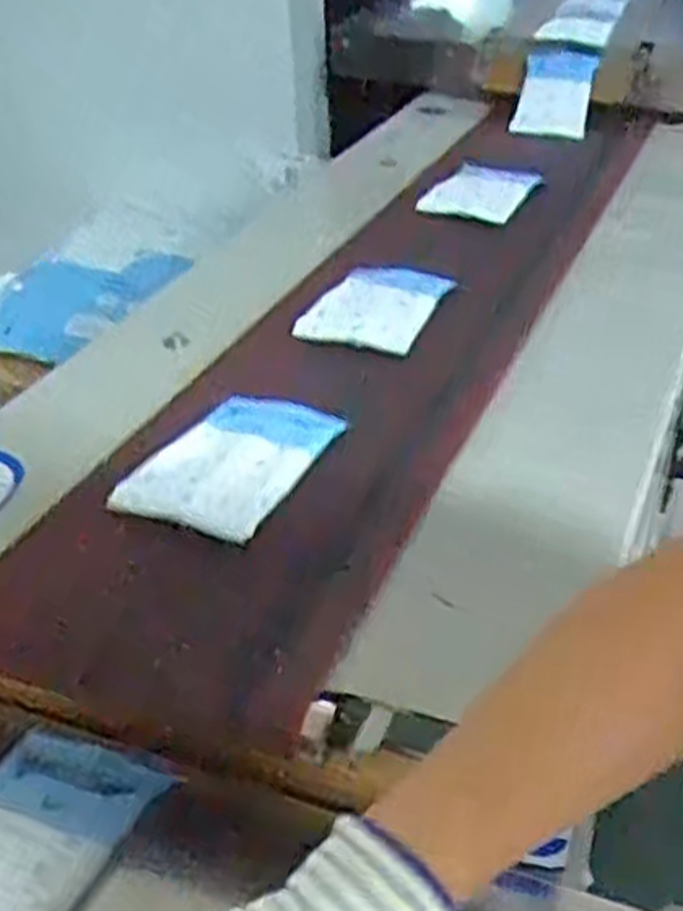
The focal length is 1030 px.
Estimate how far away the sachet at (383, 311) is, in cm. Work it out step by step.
Endpoints: (291, 333), (455, 286)
True size ≈ 13.0 cm
Size in pixels = √((455 - 291)² + (333 - 286)²) = 171 px
Depth = focal length · true size / size in pixels = 1030 · 13.0 / 171 = 78.3 cm
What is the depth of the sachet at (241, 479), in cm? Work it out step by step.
Endpoints: (106, 507), (345, 421)
True size ≈ 15.1 cm
Size in pixels = √((345 - 106)² + (507 - 421)²) = 254 px
Depth = focal length · true size / size in pixels = 1030 · 15.1 / 254 = 61.2 cm
